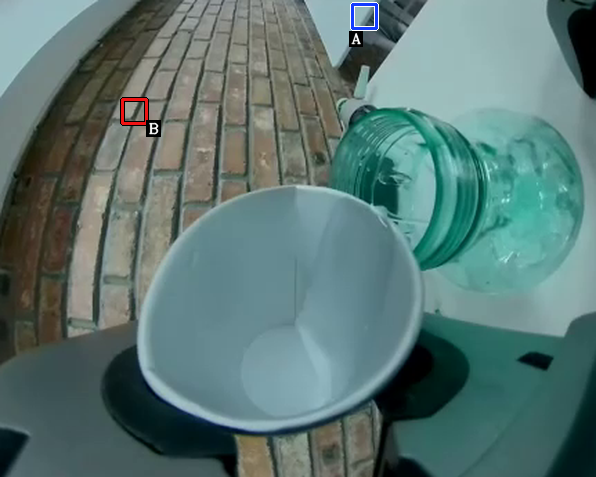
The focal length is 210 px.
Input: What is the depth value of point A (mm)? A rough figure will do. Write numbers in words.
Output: Three hundred twenty-four millimetres
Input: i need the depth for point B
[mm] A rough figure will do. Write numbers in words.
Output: Two hundred ninety-seven millimetres
